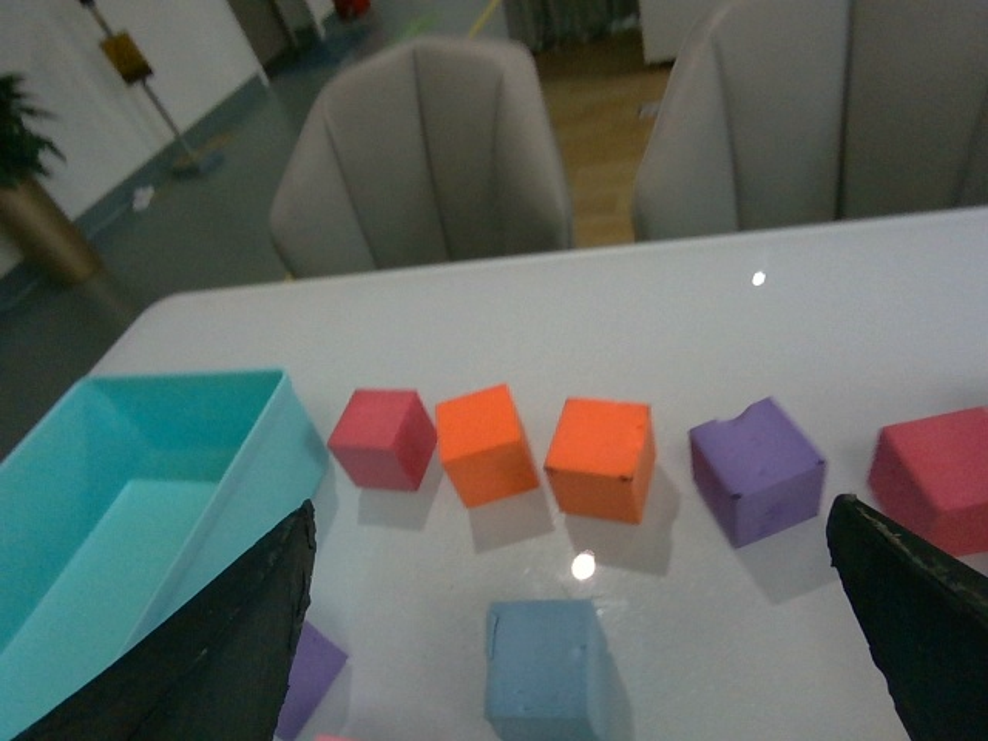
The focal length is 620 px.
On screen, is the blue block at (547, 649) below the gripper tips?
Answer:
Yes.
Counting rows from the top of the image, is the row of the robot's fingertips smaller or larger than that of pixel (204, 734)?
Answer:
Smaller.
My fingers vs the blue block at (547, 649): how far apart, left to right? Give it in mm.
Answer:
Right by 19 mm.
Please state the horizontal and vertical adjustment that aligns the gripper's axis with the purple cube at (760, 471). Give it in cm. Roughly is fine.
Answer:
Right by 15 cm / down by 16 cm.
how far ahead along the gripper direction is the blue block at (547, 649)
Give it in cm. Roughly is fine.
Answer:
13 cm.
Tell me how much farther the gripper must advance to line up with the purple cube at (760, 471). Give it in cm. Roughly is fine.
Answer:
21 cm.
